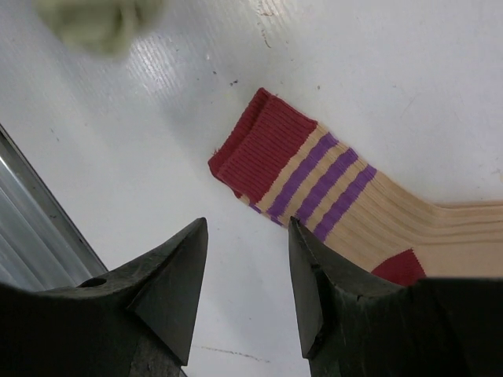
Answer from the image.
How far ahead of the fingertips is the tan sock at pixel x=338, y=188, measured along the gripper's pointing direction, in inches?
2.8 in.
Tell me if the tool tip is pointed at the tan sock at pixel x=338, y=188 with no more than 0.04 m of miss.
No.
